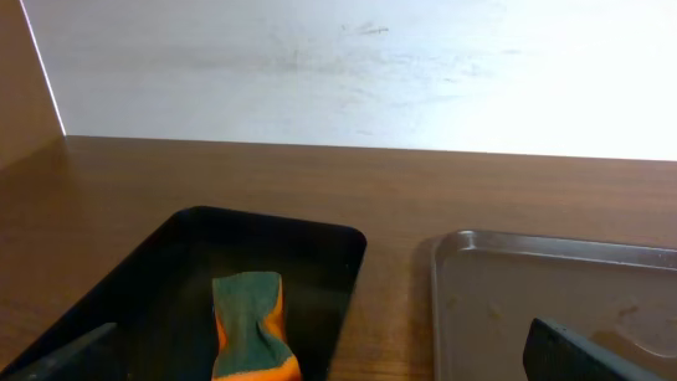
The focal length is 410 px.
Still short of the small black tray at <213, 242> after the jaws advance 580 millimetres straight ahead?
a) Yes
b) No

b)

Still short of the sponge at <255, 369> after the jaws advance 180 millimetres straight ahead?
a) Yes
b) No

b)

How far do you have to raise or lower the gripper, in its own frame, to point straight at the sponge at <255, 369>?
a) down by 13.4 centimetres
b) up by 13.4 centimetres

a)

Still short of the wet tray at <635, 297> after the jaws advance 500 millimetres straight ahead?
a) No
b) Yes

a)

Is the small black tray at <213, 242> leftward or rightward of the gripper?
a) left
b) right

a)

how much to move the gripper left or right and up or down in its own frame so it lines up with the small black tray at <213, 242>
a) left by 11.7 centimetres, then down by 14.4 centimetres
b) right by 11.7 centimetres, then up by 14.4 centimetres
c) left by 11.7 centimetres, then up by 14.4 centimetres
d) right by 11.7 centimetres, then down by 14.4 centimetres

a)

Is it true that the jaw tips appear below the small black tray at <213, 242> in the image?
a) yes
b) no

a)

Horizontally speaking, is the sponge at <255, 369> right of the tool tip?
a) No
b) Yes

a)

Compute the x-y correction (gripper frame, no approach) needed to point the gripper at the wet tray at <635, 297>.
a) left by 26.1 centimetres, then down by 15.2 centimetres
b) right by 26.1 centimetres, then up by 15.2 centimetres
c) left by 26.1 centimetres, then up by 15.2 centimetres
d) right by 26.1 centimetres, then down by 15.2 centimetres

d)

